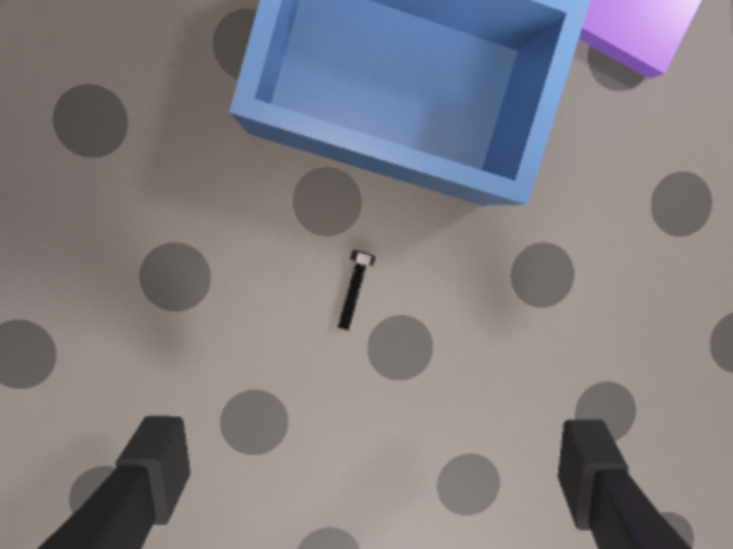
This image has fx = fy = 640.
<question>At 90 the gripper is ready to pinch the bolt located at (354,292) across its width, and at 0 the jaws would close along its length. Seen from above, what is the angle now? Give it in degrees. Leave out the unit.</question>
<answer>74</answer>
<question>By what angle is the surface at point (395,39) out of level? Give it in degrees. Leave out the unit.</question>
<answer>0</answer>
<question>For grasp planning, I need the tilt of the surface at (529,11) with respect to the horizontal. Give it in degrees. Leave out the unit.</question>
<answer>90</answer>
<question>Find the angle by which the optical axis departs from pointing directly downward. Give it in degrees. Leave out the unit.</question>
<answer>7</answer>
